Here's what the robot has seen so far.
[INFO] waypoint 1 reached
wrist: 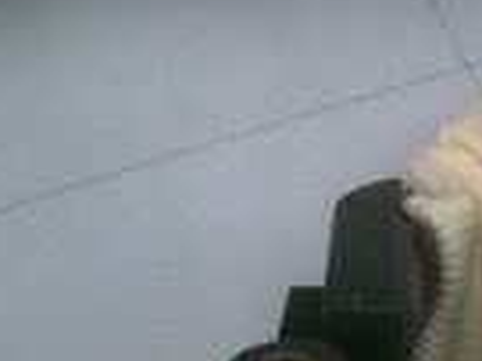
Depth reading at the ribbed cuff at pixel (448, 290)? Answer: 0.090m.
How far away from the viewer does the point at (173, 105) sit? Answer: 0.169m.
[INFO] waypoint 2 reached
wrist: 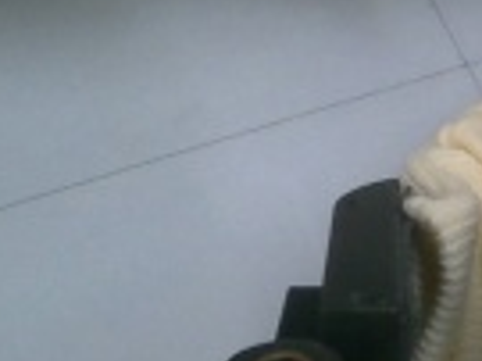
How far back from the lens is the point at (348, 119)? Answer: 0.159m.
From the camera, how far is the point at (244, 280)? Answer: 0.144m.
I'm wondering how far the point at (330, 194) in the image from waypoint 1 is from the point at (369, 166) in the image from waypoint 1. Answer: 0.010m.
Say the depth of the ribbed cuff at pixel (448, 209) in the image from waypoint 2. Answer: 0.092m.
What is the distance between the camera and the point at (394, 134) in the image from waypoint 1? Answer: 0.154m.
